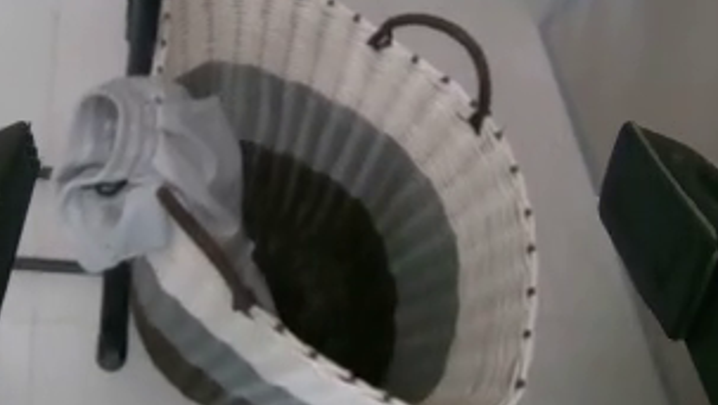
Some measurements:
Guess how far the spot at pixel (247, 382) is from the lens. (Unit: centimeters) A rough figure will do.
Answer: Roughly 81 cm from the viewpoint.
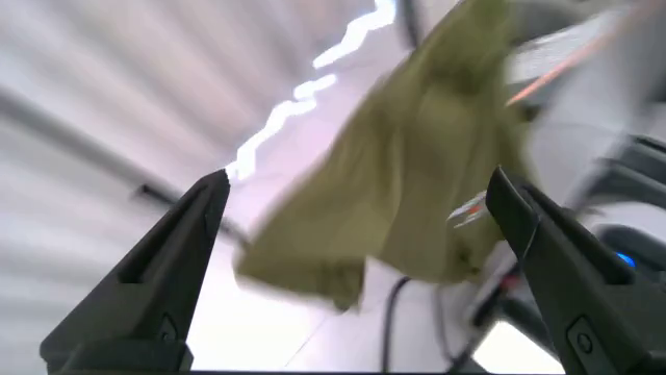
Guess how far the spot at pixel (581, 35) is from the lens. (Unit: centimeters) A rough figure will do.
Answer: Roughly 81 cm from the viewpoint.
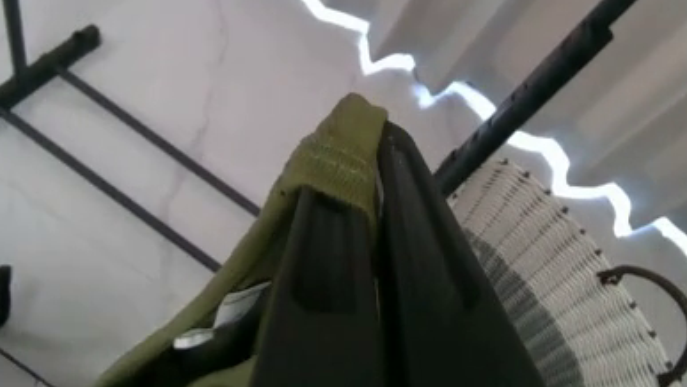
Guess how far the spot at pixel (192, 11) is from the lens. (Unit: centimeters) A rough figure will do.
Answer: Roughly 130 cm from the viewpoint.
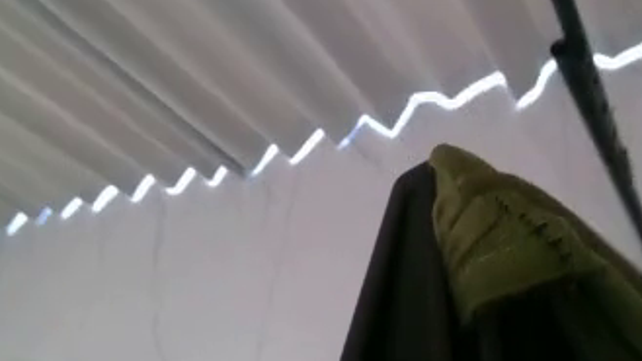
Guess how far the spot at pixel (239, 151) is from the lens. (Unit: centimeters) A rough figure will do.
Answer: Roughly 197 cm from the viewpoint.
